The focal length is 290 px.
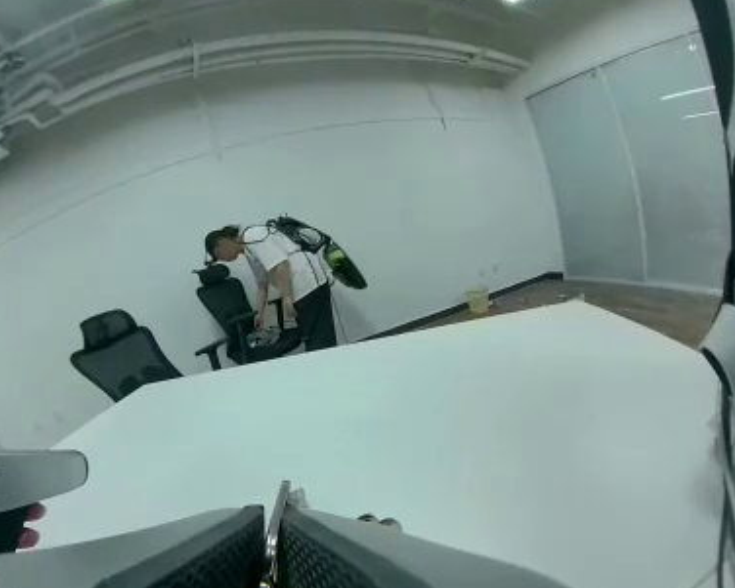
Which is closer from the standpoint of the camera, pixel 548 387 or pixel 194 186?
pixel 548 387

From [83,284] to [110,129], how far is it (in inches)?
53.57

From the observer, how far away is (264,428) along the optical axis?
0.302 meters

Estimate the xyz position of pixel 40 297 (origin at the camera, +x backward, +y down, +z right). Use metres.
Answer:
(-1.488, -0.138, -2.628)

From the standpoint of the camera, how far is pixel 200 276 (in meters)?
2.006

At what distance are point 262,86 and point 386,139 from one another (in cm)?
123.8

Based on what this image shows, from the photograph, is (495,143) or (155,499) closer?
(155,499)

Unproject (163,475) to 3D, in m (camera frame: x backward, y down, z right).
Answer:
(-0.221, 0.191, -0.210)

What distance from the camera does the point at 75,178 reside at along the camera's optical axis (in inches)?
64.91

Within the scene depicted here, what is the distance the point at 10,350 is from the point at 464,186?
4.798m

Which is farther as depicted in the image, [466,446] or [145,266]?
[145,266]

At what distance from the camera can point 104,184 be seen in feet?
5.829

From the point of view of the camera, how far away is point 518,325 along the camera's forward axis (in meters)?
0.480

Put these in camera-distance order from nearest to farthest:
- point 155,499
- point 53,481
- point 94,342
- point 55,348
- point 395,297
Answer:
point 53,481 → point 155,499 → point 94,342 → point 55,348 → point 395,297

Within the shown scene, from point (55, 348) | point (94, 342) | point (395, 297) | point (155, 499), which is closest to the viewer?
point (155, 499)

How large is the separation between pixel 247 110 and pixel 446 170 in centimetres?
205.0

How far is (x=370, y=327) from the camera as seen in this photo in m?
2.877

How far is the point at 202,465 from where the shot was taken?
239 mm

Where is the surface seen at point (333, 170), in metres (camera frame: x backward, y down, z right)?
(-2.677, -1.121, -0.266)

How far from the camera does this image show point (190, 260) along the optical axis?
2114 millimetres

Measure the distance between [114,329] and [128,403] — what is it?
46.58 inches

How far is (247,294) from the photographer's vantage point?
2.368 metres

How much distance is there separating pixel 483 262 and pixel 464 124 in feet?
5.188
